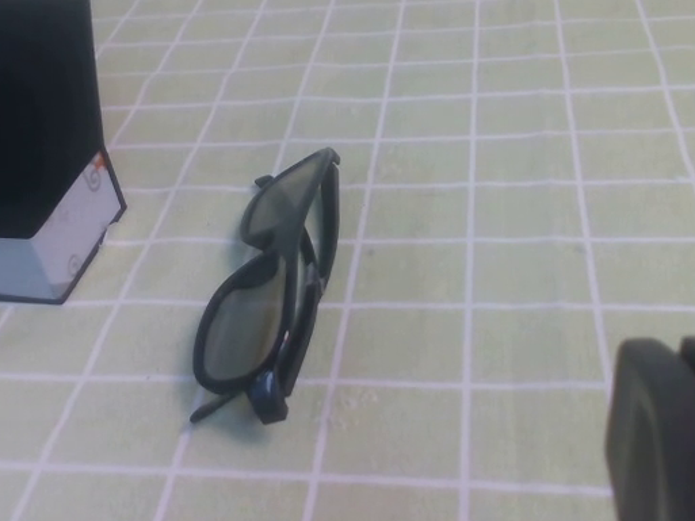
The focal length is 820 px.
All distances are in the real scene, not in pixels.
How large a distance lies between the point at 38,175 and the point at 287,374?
16.1 cm

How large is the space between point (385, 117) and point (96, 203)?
0.17 metres

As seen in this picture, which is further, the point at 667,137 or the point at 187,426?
the point at 667,137

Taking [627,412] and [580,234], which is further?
[580,234]

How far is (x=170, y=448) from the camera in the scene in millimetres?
304

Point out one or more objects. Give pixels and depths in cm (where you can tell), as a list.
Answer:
- case (15, 141): 37.8 cm
- glasses (275, 286)

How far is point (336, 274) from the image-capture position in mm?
368

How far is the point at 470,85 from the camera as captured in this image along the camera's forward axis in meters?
0.48

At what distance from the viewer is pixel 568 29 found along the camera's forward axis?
52.0 centimetres

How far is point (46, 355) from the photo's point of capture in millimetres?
348

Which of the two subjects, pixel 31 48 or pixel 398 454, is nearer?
pixel 398 454

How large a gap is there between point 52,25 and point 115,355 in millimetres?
147

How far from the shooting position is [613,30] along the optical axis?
512 millimetres

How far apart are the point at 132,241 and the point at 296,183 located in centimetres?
8.7

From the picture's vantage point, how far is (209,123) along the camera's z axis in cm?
48.1

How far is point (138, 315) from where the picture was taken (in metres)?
0.36

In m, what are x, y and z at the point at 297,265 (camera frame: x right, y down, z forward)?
(-0.020, 0.002, 0.331)

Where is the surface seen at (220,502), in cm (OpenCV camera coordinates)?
(-4.3, 8.3, 28.4)
